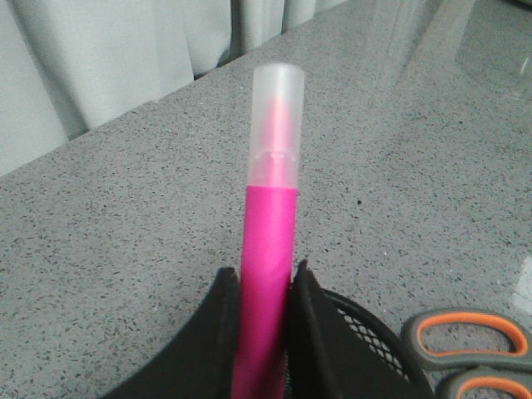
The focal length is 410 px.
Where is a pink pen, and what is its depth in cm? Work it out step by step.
Location: (259, 369)
Endpoints: (244, 230), (294, 233)
Span in pixels = √((294 - 244)² + (233 - 230)²) = 50 px
Physical span ≈ 1.3 cm
Depth = focal length · physical span / span in pixels = 410 · 1.3 / 50 = 10.7 cm
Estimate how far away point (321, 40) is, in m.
0.542
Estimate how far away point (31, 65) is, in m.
0.307
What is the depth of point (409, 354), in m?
0.141
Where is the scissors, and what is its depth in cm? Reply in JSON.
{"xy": [504, 371], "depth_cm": 23.1}
